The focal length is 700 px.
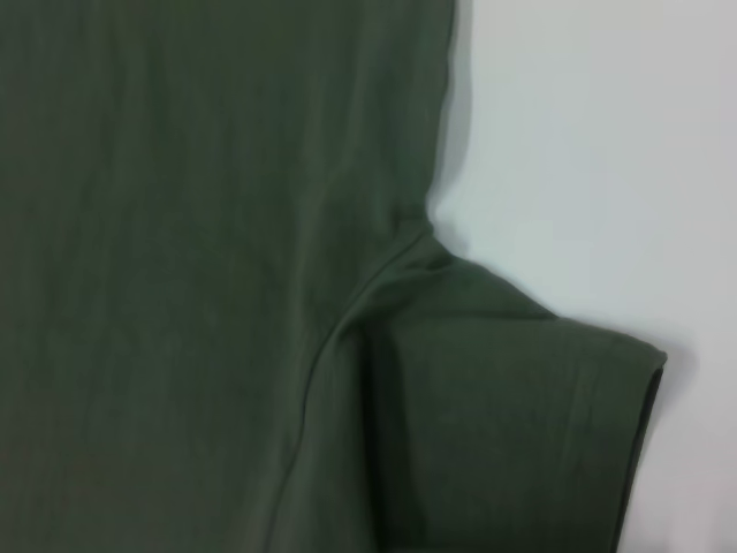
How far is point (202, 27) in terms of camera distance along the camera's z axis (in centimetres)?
32.1

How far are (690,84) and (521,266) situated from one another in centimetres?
9.0

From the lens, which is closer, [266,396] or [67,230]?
[266,396]

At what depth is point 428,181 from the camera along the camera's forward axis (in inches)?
10.30

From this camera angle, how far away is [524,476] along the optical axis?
223 millimetres

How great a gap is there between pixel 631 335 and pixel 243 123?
17.6 cm

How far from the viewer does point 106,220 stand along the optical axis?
29.7 centimetres

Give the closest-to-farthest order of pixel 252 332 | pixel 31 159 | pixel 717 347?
pixel 717 347, pixel 252 332, pixel 31 159

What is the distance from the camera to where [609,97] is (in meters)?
0.259

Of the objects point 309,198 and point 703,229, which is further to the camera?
point 309,198

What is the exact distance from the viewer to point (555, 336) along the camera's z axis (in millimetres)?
231

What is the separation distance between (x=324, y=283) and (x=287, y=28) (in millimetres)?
124

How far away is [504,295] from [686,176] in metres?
0.074

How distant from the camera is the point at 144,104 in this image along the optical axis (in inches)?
12.36

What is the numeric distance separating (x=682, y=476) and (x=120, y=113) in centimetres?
26.7

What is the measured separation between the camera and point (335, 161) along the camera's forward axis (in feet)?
0.905

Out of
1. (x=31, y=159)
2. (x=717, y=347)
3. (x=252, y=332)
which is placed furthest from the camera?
(x=31, y=159)

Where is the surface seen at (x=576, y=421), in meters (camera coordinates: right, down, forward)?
(0.064, 0.045, 0.222)

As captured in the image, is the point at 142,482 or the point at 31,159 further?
the point at 31,159

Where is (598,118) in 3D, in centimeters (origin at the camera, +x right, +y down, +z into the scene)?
(8.2, -5.8, 25.7)

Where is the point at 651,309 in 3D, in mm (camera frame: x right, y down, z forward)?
(90, 10, 230)

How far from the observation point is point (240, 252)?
10.76 inches

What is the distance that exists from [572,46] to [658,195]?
2.75 inches
